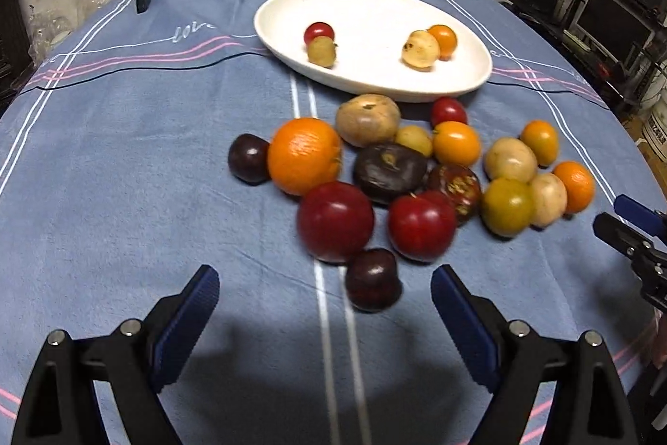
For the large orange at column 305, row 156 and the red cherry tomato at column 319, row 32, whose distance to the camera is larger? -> I think the red cherry tomato.
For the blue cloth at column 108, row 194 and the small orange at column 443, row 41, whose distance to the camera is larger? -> I think the small orange.
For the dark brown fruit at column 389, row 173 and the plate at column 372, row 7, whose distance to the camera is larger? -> I think the plate.
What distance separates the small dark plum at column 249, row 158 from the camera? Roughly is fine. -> Close to 17 centimetres.
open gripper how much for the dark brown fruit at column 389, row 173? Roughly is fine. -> 4 centimetres
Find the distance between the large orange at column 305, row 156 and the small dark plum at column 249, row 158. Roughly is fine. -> Best guess: 4 centimetres.
